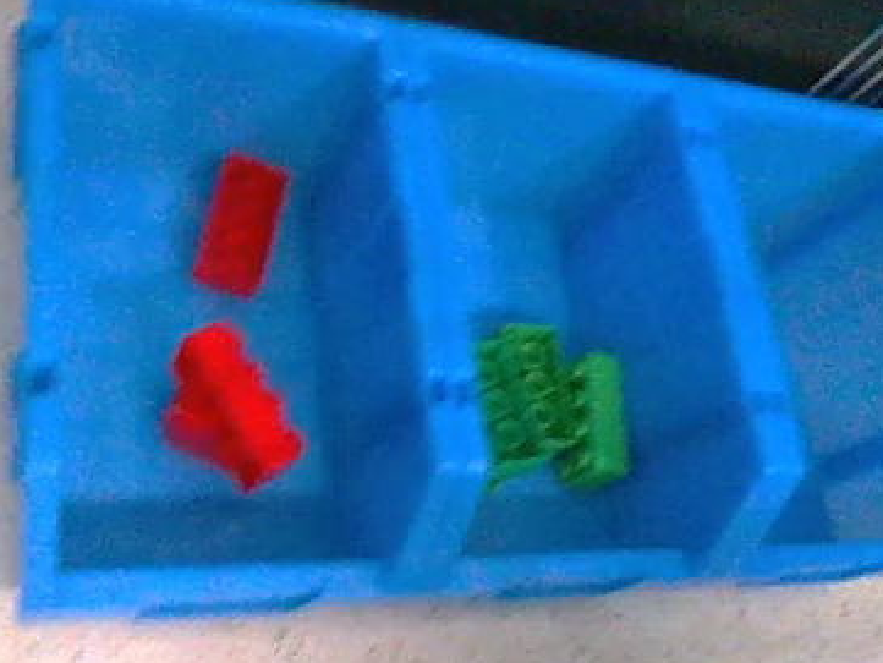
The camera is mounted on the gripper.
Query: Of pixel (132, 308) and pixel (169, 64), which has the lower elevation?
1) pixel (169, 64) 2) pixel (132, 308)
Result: 2
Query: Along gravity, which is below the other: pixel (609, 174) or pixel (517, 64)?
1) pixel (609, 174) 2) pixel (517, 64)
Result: 1
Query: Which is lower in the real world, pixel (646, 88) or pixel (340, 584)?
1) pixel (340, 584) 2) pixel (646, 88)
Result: 1
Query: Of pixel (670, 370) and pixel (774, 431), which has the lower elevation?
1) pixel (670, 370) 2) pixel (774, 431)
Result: 1
